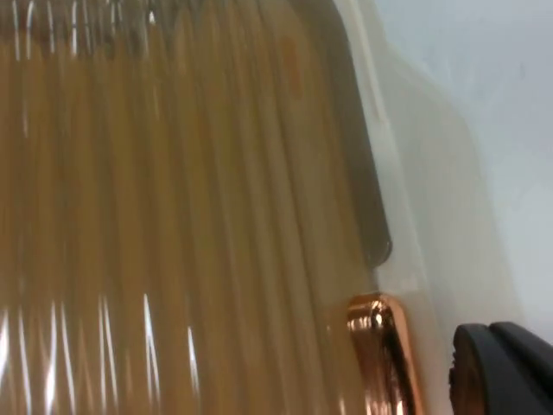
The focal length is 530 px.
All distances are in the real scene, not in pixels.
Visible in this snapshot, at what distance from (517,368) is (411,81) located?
23.3 centimetres

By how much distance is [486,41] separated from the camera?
0.28 m

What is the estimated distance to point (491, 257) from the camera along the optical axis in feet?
0.86

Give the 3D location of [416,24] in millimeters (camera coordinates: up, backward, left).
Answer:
(109, -303, -78)

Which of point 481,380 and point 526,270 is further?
point 526,270

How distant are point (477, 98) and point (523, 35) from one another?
0.117ft

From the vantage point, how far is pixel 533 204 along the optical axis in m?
0.25

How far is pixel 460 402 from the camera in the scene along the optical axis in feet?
0.38

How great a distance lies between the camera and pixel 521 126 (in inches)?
10.19

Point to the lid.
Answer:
(173, 217)

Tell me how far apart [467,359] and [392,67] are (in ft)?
0.76

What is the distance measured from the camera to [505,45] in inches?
10.55

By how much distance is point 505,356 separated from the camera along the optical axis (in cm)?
10.0

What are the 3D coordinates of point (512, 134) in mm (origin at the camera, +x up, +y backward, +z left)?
(40, -261, -114)

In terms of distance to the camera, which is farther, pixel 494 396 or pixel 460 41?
pixel 460 41

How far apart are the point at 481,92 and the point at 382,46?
0.07 metres

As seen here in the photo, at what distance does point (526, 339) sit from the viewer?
0.357 feet
